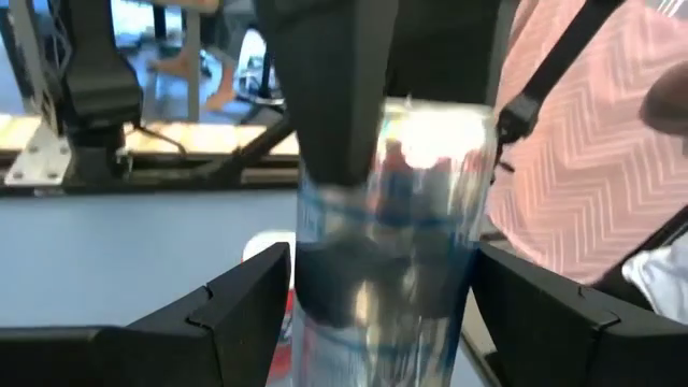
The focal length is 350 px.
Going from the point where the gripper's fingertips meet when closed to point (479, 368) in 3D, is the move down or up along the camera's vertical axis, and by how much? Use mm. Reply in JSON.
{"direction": "down", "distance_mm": 164}

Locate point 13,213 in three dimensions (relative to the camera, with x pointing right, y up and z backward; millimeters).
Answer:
(-361, -18, -373)

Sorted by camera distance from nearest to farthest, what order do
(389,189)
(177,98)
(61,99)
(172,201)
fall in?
(389,189) → (61,99) → (172,201) → (177,98)

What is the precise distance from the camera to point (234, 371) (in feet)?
0.221

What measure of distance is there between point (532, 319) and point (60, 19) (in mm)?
435

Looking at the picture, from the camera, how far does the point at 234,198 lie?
0.492 meters

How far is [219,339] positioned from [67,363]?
0.027 metres

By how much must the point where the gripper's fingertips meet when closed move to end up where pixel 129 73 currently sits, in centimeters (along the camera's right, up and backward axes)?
(-23.9, 14.8, -25.3)

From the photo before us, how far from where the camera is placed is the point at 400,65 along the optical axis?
103mm

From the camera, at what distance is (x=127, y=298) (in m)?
0.340

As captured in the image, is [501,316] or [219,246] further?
[219,246]

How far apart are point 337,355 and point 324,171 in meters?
0.047

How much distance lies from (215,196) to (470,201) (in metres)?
0.456

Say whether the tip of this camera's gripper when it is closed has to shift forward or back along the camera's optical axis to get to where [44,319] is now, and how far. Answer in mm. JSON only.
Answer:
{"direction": "forward", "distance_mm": 196}

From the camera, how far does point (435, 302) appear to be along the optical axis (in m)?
0.085

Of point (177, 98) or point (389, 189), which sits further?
point (177, 98)

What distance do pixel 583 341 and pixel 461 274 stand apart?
30 mm

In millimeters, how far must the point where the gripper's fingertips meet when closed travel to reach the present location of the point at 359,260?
30

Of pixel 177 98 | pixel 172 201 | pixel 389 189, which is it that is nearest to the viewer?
pixel 389 189

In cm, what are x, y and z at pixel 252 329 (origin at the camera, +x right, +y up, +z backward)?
(-2.1, -2.9, -7.5)

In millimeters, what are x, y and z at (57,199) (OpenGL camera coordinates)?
(-337, -3, -400)

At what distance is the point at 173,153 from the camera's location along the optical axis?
1.550 ft

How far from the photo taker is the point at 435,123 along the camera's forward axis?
7.5 cm

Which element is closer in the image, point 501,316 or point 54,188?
point 501,316

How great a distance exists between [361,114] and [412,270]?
0.037 m

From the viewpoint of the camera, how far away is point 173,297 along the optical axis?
1.164 ft

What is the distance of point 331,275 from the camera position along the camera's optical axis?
84mm
